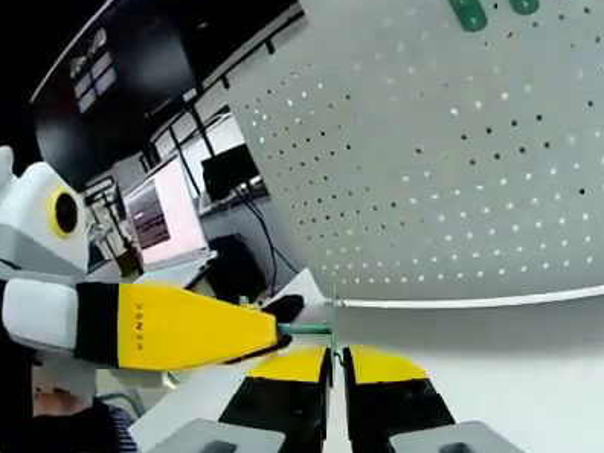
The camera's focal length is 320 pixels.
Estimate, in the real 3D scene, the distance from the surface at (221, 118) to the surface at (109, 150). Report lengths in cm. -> I get 469 cm.
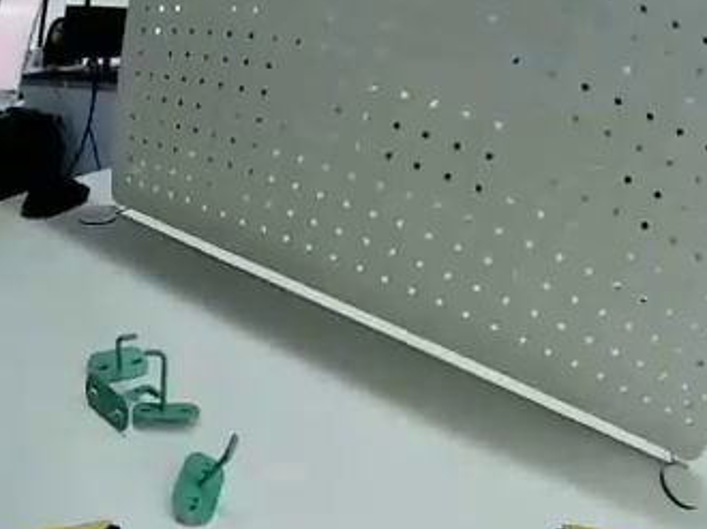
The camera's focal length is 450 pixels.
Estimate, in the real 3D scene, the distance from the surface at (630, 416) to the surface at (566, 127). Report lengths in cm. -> I get 25 cm.
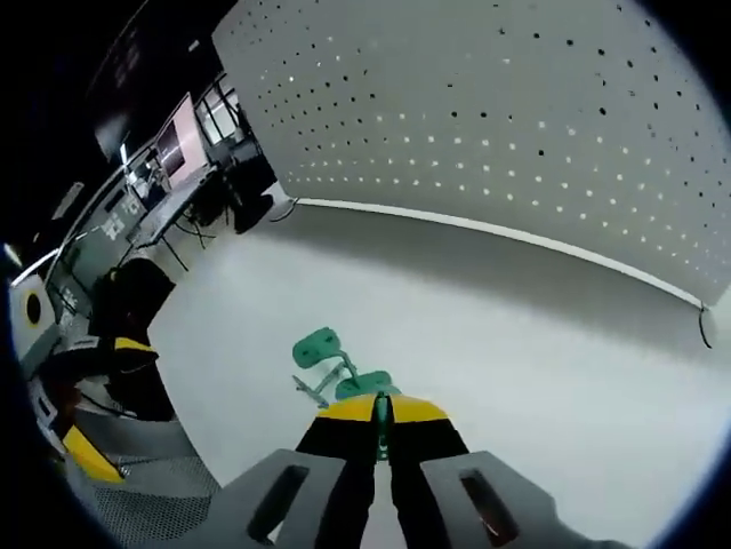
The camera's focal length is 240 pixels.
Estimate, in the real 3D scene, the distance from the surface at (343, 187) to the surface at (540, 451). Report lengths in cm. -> I get 36 cm.
